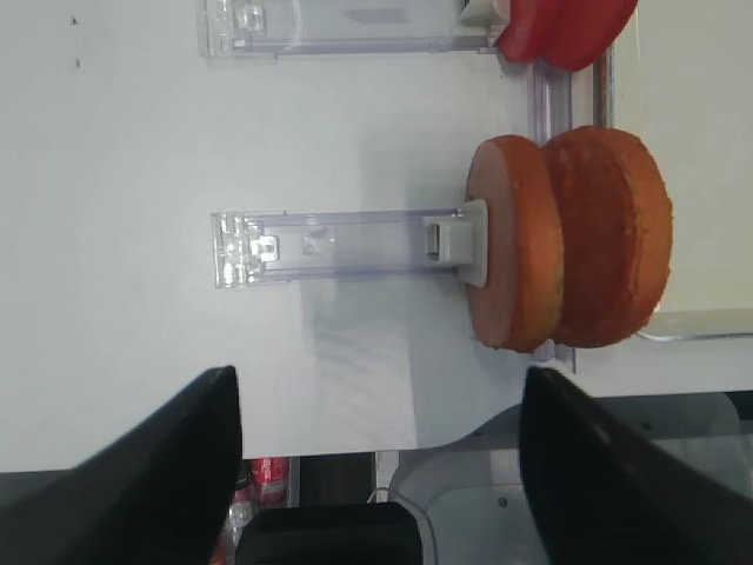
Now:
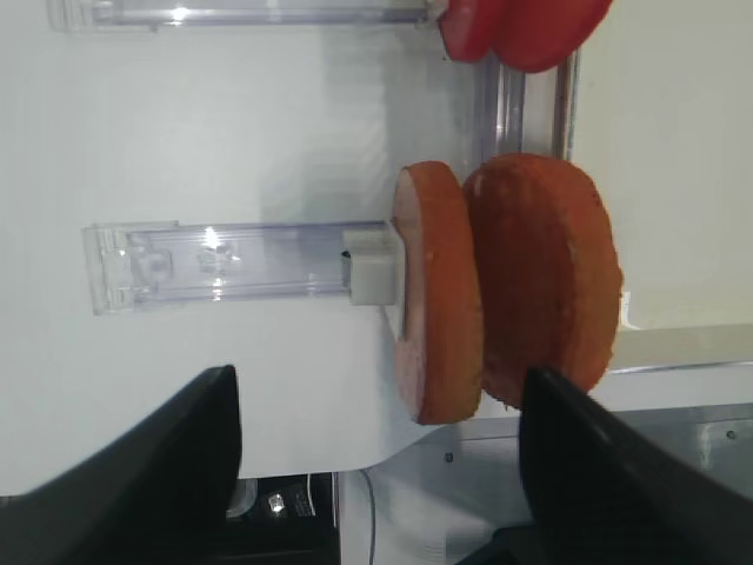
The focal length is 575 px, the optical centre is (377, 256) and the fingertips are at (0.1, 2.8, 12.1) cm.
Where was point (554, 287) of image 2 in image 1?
[615, 216]
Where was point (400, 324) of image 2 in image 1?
[485, 272]
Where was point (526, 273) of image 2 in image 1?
[589, 216]
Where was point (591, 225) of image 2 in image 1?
[641, 162]
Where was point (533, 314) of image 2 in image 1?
[598, 248]
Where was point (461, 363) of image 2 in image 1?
[546, 269]
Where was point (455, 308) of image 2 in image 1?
[541, 224]
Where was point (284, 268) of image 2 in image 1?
[372, 251]
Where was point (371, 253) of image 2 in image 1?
[454, 221]
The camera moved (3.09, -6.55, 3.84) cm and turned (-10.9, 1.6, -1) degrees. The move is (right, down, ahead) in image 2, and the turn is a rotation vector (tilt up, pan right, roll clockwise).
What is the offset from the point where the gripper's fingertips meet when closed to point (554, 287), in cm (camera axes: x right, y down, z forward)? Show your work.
Same point in image 1: (615, 216)
Lens distortion: small
Corrected for the turn = (615, 216) rotated by (10.9, -1.6, 1) degrees = (605, 109)
Parallax in y = 109 - 287 = -178 px
Pixels from centre = 109 - 256 = -147 px
Depth = (focal length × move down - pixels from centre × move ahead) / parallax = (575 × (-6.55) - (-147) × 3.84) / (-178) = (-3766.25 - (-564.48)) / (-178) = -3201.77 / (-178) = 18.0 cm
Right of the camera = (x - centre x) × depth / focal length = (554 - 377) × 18.0 / 575 = 5.5 cm
Down from the camera = (y - centre y) × depth / focal length = (287 - 256) × 18.0 / 575 = 1.0 cm
Offset = (right, down, depth) - fingertips = (5.5, 1.0, 18.0) - (0.1, 2.8, 12.1) = (5.4, -1.8, 5.9) cm
Would closing now pinch that exact spot? no
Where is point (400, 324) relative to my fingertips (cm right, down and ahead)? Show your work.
Same point in image 1: (485, 272)
Lens distortion: small
Corrected for the turn = (485, 272) rotated by (10.9, -1.6, 1) degrees = (470, 164)
Parallax in y = 164 - 324 = -160 px
Pixels from centre = 164 - 256 = -92 px
Depth = (focal length × move down - pixels from centre × move ahead) / parallax = (575 × (-6.55) - (-92) × 3.84) / (-160) = (-3766.25 - (-353.28)) / (-160) = -3412.97 / (-160) = 21.3 cm
Right of the camera = (x - centre x) × depth / focal length = (400 - 377) × 21.3 / 575 = 0.9 cm
Down from the camera = (y - centre y) × depth / focal length = (324 - 256) × 21.3 / 575 = 2.5 cm
Offset = (right, down, depth) - fingertips = (0.9, 2.5, 21.3) - (0.1, 2.8, 12.1) = (0.8, -0.3, 9.2) cm
Would closing now pinch that exact spot? no
